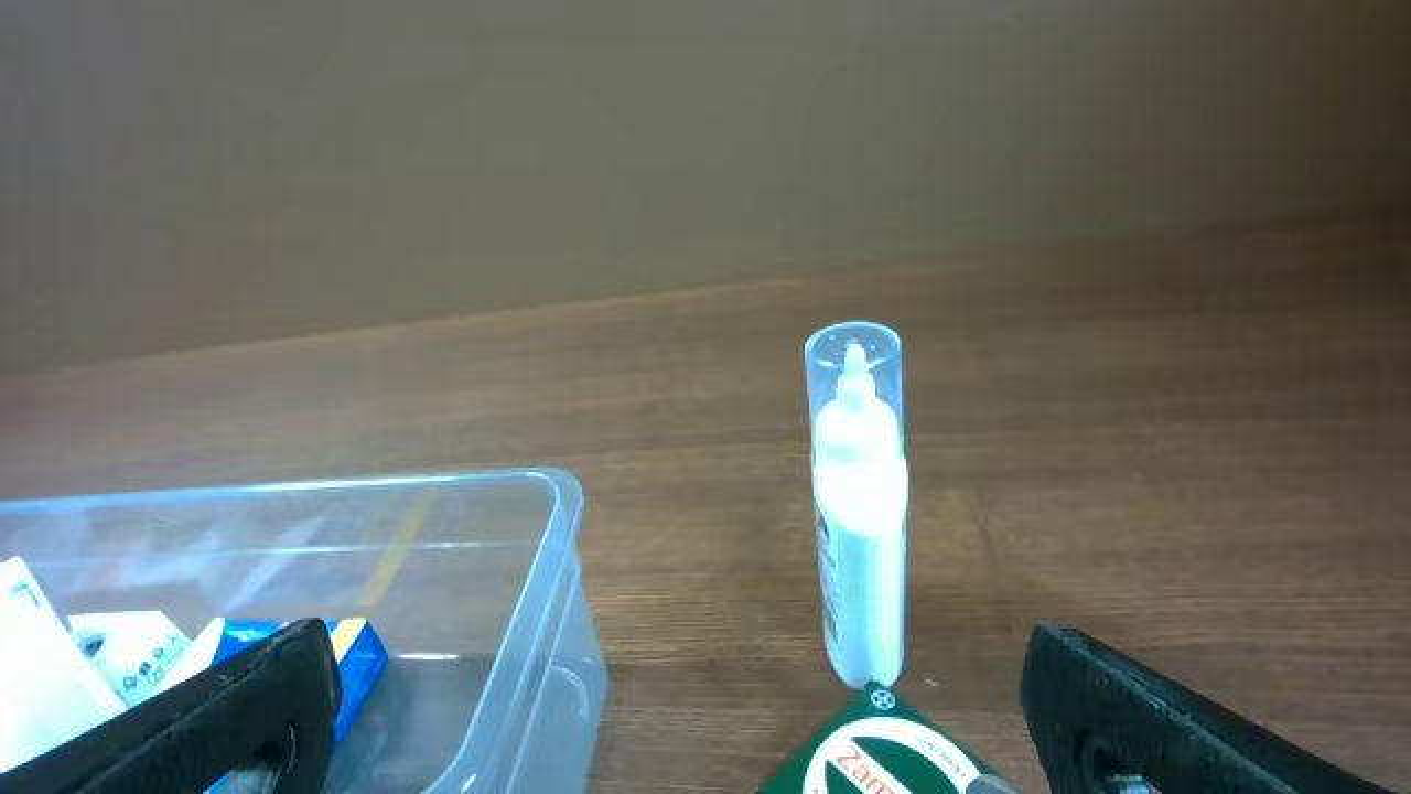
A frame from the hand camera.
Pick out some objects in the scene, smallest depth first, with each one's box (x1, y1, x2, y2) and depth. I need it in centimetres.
- clear plastic bin: [0, 470, 606, 794]; 17.9 cm
- white bottle: [805, 322, 908, 688]; 21.0 cm

